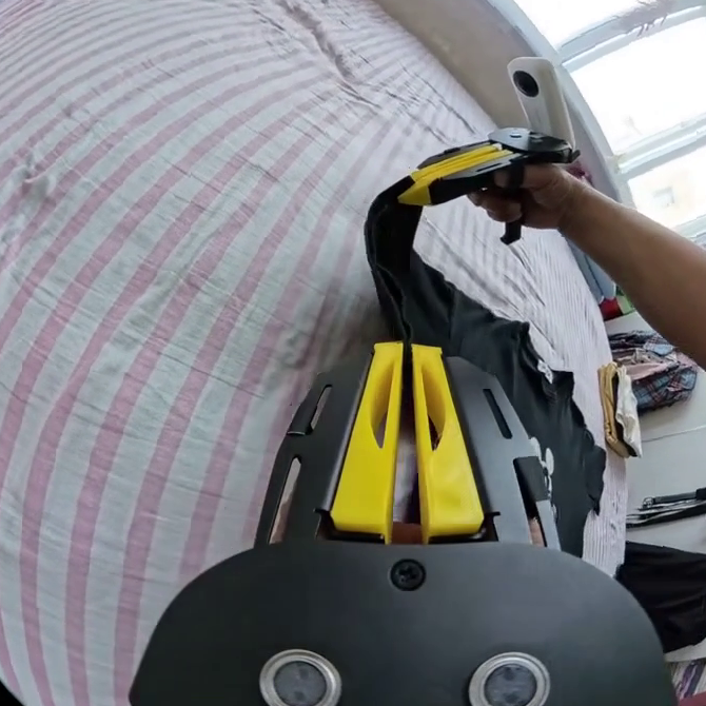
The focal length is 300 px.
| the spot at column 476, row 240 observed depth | 23.1 inches |
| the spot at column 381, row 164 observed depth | 17.6 inches |
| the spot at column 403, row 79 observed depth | 25.3 inches |
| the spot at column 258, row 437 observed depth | 9.5 inches |
